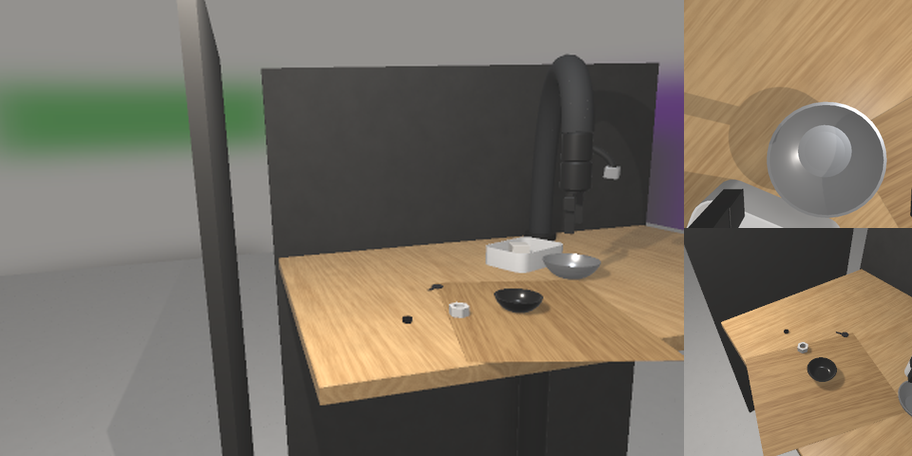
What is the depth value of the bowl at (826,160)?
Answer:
Approximately 21.6 cm.
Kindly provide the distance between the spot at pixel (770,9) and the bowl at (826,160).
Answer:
~18.1 cm
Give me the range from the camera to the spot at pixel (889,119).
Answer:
I'd say 20.8 cm.
